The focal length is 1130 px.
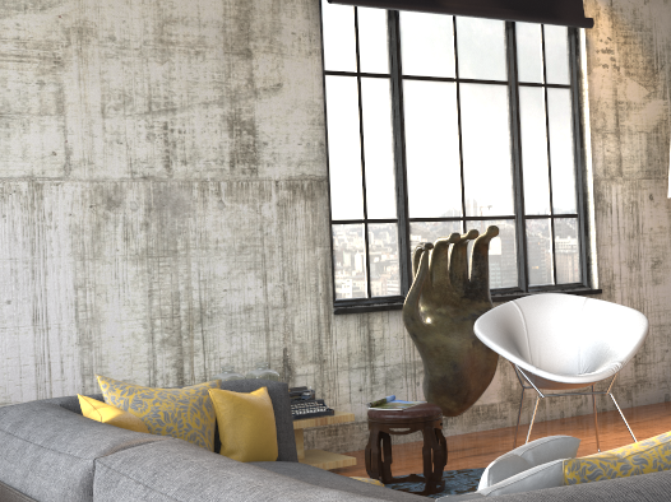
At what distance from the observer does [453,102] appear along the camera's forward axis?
841 cm

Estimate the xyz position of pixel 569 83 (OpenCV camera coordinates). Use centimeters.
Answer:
(188, -135, 907)

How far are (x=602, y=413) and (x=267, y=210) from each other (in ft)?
11.0

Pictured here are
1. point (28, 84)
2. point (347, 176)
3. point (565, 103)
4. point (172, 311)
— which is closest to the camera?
point (28, 84)

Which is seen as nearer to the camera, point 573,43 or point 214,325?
point 214,325

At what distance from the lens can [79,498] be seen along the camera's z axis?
3.05m

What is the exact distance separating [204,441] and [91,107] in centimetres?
320

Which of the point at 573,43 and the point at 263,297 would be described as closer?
the point at 263,297

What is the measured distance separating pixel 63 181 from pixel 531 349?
3.03 meters

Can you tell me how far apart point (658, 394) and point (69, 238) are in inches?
204

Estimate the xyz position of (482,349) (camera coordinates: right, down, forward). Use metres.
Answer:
(0.98, 0.66, 7.52)

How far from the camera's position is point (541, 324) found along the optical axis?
710 cm

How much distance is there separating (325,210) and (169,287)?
1.26 meters

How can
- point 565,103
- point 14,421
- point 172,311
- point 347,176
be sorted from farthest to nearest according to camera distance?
point 565,103, point 347,176, point 172,311, point 14,421

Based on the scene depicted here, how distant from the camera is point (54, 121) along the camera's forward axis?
6642mm

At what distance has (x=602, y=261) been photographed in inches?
357

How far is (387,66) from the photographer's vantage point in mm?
8095

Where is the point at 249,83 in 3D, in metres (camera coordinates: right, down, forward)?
(-0.56, -1.09, 7.36)

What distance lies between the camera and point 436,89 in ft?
27.3

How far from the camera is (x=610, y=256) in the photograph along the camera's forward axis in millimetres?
9102

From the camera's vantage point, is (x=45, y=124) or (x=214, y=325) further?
(x=214, y=325)

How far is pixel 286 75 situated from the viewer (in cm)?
751

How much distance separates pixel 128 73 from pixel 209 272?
4.38 ft
